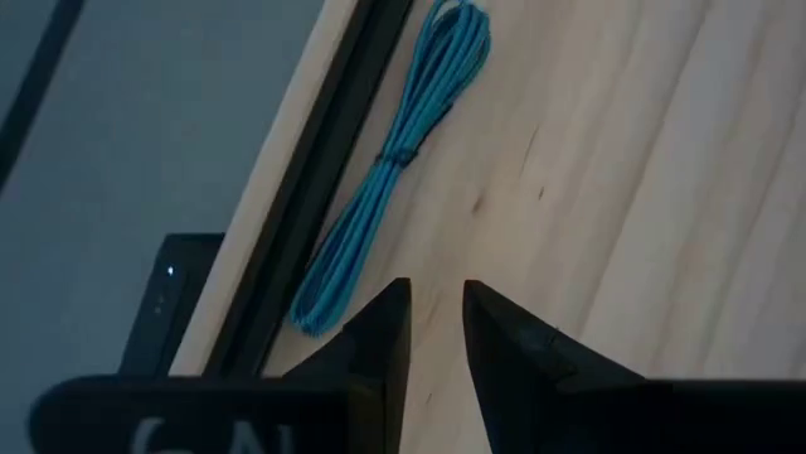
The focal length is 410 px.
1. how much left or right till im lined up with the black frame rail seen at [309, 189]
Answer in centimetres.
left 5.1
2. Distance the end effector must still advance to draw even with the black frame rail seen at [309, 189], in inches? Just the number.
2.7
